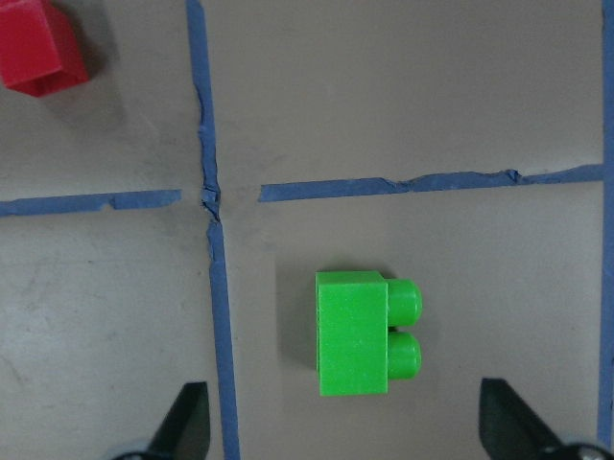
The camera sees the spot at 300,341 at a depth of 27.3 cm.
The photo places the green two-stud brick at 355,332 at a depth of 24.0 cm.
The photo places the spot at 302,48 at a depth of 25.1 cm.
